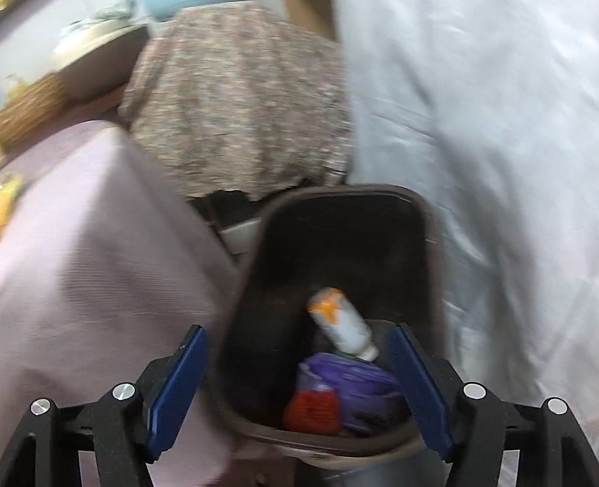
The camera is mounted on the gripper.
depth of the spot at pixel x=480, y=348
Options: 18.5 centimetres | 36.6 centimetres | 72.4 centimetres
36.6 centimetres
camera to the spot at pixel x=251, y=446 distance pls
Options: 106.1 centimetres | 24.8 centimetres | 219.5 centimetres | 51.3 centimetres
24.8 centimetres
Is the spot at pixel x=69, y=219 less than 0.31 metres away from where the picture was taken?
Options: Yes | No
Yes
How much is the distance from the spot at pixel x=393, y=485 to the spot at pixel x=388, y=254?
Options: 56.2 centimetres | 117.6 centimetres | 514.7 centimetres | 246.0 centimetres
56.2 centimetres
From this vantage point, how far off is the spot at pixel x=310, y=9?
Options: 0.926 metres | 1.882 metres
0.926 metres
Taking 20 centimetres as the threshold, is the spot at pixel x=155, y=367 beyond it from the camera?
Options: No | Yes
No
